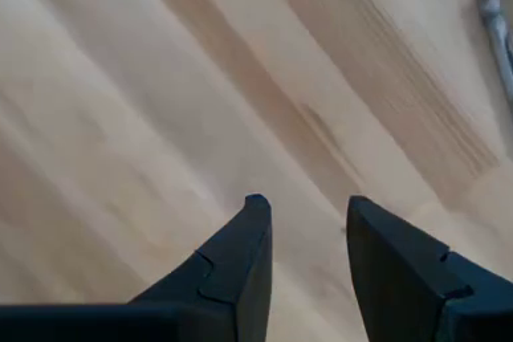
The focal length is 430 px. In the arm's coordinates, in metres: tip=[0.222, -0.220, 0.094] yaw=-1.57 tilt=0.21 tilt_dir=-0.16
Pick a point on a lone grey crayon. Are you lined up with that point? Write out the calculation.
Lone grey crayon: pixel (511, 74)
Where the gripper would land: (288, 145)
Error right in the picture ≈ 0.110 m
Error up in the picture ≈ 0.035 m
Picture right, in the arm's axes = (cos(yaw), sin(yaw)) = (cos(-1.57), sin(-1.57)) = (0.001, -1.000)
Picture up, in the arm's axes = (-sin(yaw), cos(yaw)) = (1.000, 0.001)
Move = error right × picture right + error up × picture up = 0.110 × (0.001, -1.000) + 0.035 × (1.000, 0.001) = (0.035, -0.110) m
Target = tip + move = (0.222, -0.220) + (0.035, -0.110) = (0.257, -0.330) m
Length of the move = √(0.035² + (-0.110)²) = 0.115 m
Lined up (within 0.02 m)? 0.115 ≥ 0.02, so no
